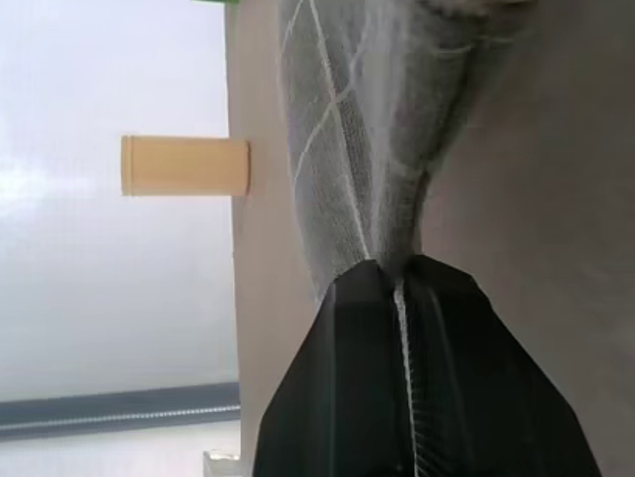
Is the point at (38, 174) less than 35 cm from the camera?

no

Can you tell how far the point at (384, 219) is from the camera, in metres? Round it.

The depth is 0.09 m.

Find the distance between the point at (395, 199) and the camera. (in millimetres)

Roughly 89 mm from the viewpoint.

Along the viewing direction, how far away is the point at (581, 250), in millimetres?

Approximately 111 mm.

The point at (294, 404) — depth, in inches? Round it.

I'd estimate 3 in.

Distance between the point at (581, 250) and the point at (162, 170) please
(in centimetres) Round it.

approx 49 cm

